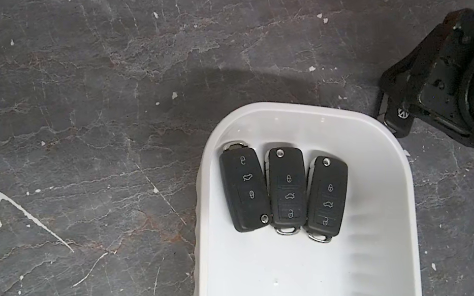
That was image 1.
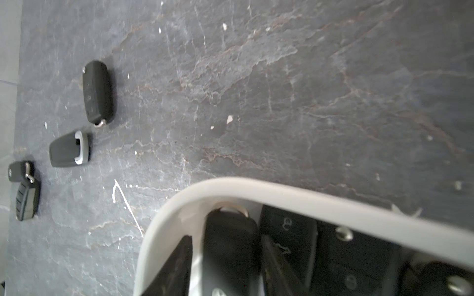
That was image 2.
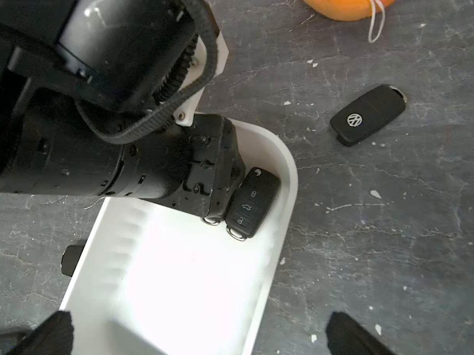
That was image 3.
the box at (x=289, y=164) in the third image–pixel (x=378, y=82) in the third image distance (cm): 15.0
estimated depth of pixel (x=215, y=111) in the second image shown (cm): 13.2
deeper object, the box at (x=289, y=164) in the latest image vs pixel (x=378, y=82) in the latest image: pixel (x=378, y=82) in the latest image
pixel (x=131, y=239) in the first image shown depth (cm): 25.4
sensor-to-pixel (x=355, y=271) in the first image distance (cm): 29.8
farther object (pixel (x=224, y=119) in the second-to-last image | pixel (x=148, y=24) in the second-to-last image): pixel (x=148, y=24) in the second-to-last image
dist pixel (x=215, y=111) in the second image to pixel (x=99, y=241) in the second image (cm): 21.3
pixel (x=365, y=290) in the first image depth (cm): 28.5
